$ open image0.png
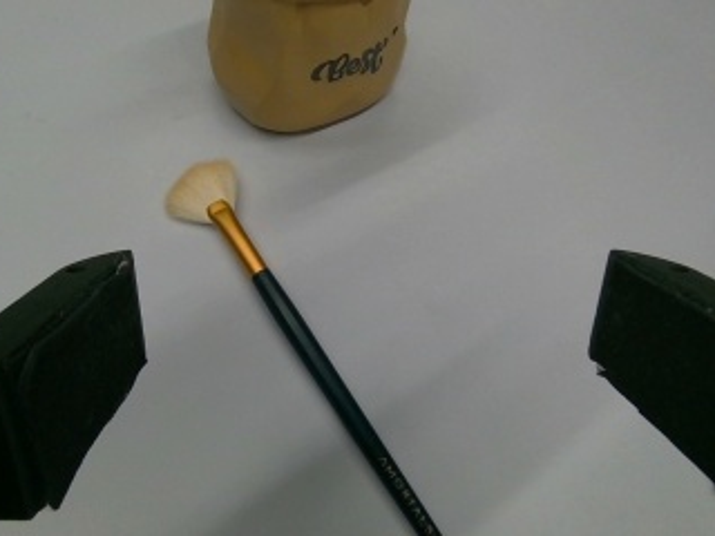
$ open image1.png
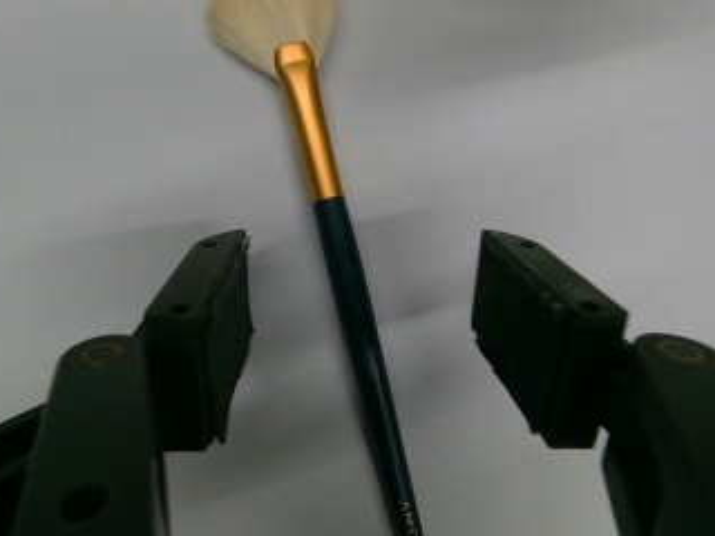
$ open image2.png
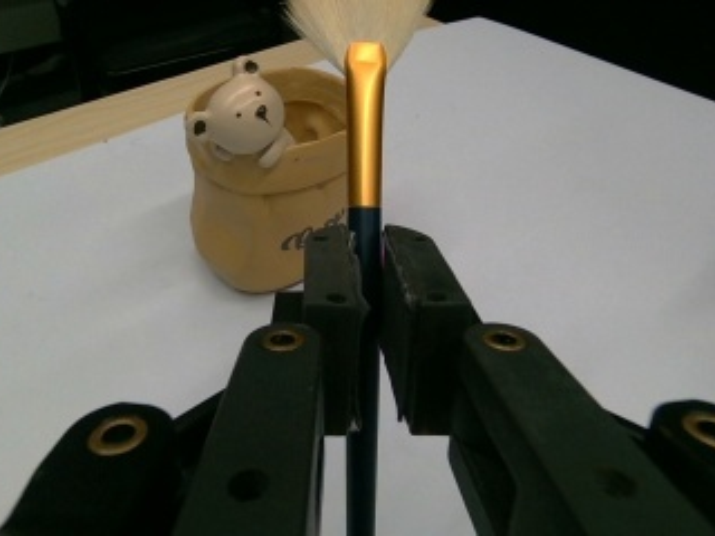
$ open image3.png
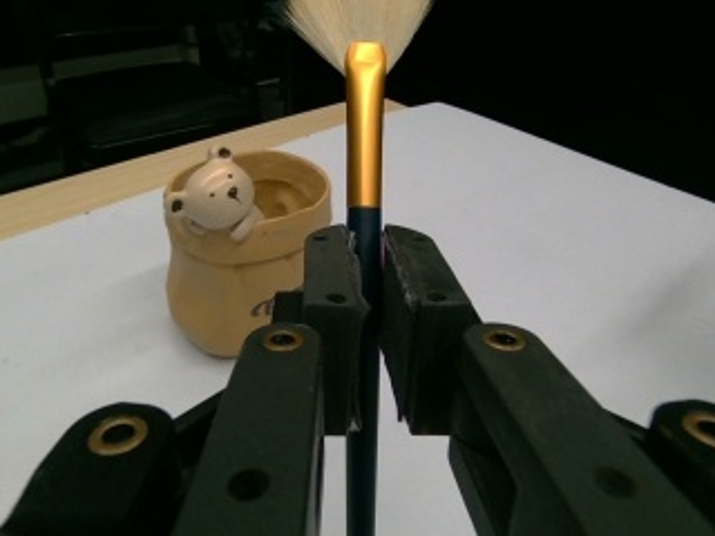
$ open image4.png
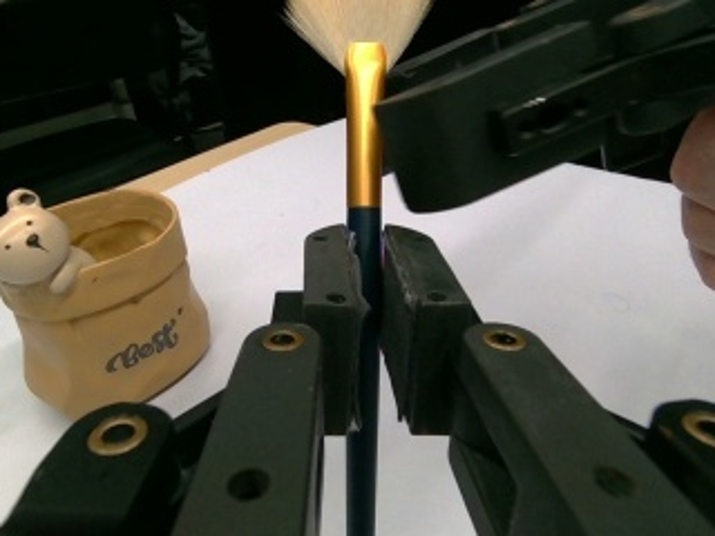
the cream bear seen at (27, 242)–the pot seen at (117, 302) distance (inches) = 1.6
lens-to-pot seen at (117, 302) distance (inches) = 7.3
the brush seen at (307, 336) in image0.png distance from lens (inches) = 6.2
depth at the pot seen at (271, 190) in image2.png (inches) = 7.4
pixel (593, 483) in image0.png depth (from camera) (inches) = 5.8
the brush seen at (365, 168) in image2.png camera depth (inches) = 3.7
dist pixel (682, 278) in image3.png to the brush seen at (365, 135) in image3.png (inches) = 12.4
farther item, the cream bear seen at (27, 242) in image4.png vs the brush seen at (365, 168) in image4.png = cream bear
